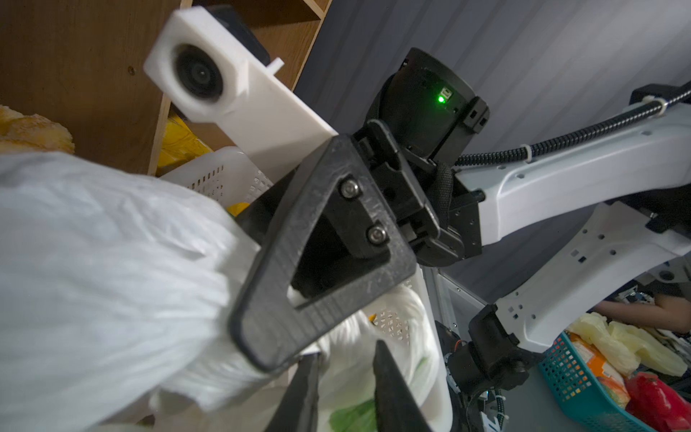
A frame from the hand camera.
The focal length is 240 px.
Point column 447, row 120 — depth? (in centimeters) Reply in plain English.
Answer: 16.3 centimetres or so.
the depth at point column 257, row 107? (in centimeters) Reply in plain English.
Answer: The depth is 11.1 centimetres.
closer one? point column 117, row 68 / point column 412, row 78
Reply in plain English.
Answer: Point column 412, row 78, I think.
